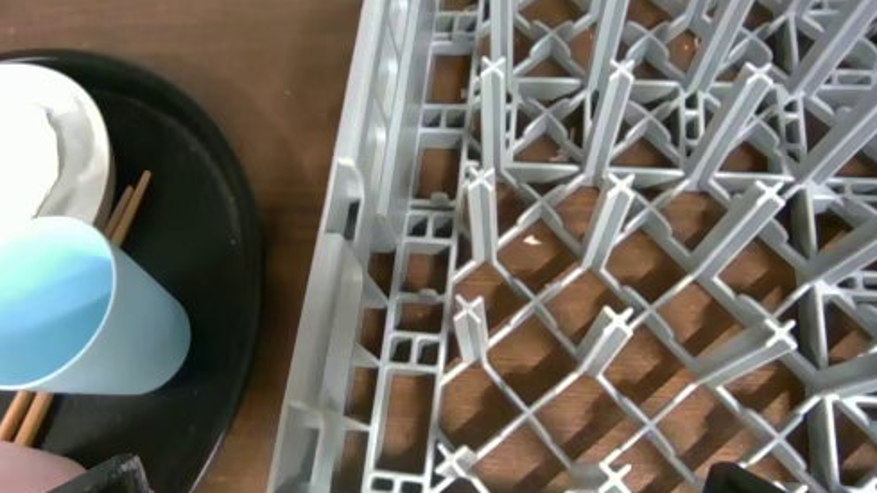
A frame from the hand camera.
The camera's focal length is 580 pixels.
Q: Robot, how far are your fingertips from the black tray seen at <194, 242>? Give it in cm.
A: about 28.4 centimetres
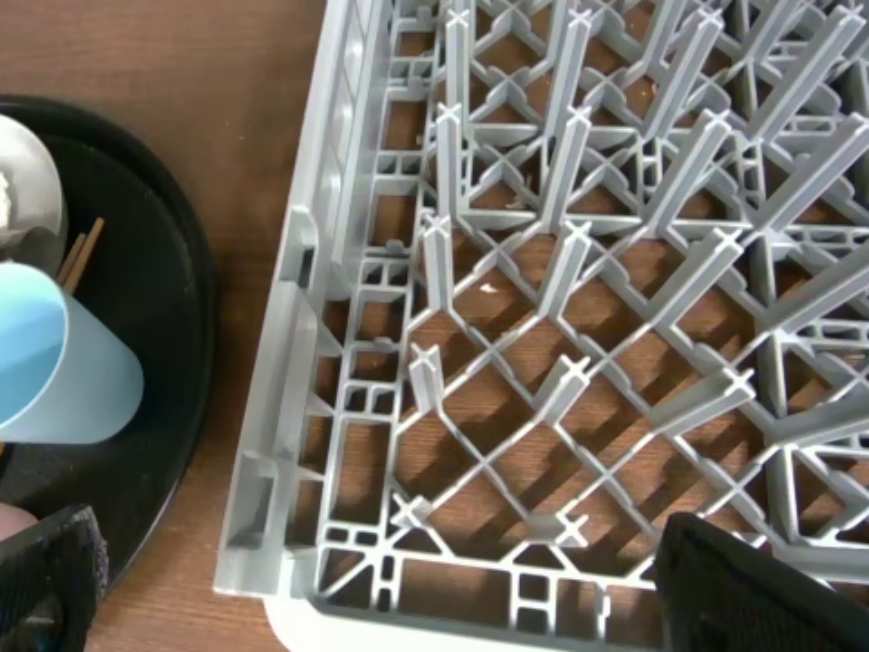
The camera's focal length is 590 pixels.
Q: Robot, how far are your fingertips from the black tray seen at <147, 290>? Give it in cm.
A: about 28.4 centimetres
